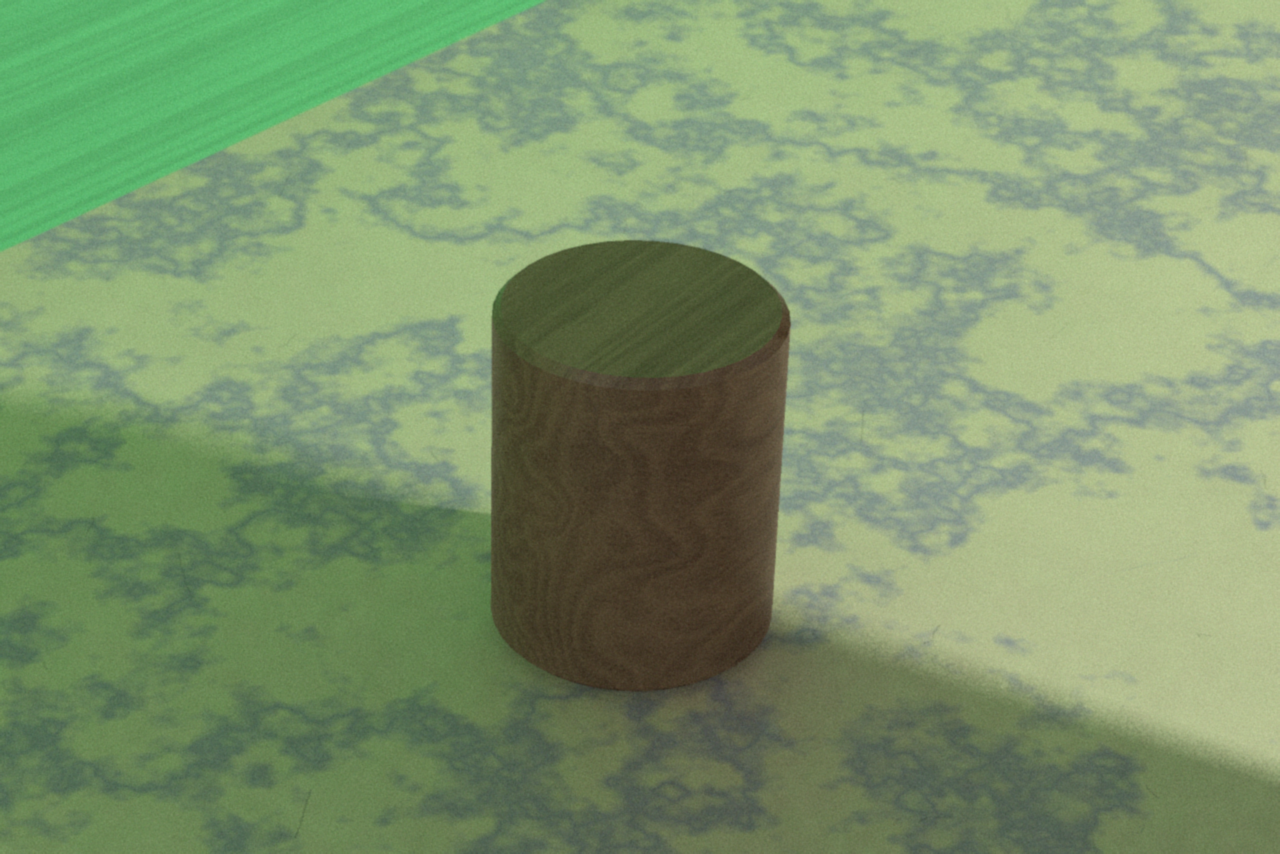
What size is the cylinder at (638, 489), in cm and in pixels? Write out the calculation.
Real span ≈ 7.4 cm
Edge pixels: (635, 690), (642, 240)
Span in the image = √((642 - 635)² + (690 - 240)²) = 450 px
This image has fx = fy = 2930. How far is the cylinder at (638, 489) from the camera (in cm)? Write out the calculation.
Depth = focal length × real span / span in the image = 2930 × 7.4 / 450 = 48.2 cm
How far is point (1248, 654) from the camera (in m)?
0.495
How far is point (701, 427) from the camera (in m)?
0.455
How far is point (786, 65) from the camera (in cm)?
69.3
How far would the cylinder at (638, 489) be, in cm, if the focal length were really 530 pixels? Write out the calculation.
Depth = focal length × real span / span in the image = 530 × 7.4 / 450 = 8.7 cm
